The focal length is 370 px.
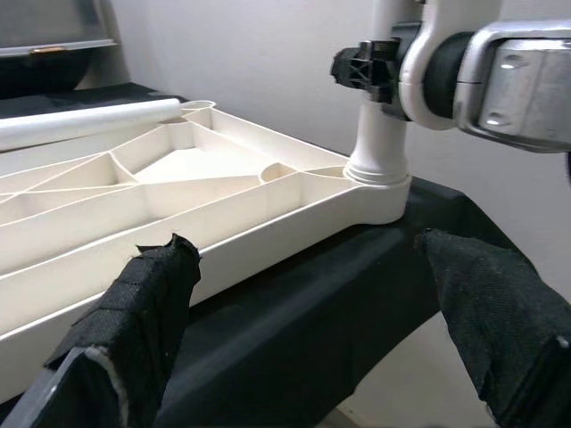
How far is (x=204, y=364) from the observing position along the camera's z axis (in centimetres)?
21.3

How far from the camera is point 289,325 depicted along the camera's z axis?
24.3 cm

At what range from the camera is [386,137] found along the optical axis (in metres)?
0.30

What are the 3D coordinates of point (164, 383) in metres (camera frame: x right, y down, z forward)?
(-0.028, 0.038, 0.081)

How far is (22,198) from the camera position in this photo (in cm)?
29.1

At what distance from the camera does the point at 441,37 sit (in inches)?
8.25

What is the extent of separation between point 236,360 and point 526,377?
0.19 meters

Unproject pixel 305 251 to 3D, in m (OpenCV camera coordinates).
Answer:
(0.015, 0.032, 0.303)

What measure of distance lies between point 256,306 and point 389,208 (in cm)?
15.6

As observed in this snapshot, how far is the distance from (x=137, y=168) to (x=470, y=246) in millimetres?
447

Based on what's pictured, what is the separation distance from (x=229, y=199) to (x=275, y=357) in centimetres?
12.1

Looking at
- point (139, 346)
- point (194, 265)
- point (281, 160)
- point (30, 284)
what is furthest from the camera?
point (281, 160)

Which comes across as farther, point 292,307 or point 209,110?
point 209,110

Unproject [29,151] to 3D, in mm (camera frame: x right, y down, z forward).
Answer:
(-310, -76, 433)

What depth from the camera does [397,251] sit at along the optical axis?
1.028 feet

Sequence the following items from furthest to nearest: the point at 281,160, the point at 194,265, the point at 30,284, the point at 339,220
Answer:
1. the point at 281,160
2. the point at 339,220
3. the point at 30,284
4. the point at 194,265

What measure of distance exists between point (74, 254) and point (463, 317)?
0.697 ft

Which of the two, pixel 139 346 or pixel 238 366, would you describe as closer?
pixel 139 346

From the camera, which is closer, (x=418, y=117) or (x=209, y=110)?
(x=418, y=117)

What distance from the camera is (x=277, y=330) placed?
23.8 cm

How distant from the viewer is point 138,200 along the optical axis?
0.30 metres

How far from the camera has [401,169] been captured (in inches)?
12.71

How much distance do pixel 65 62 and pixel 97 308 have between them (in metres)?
1.03
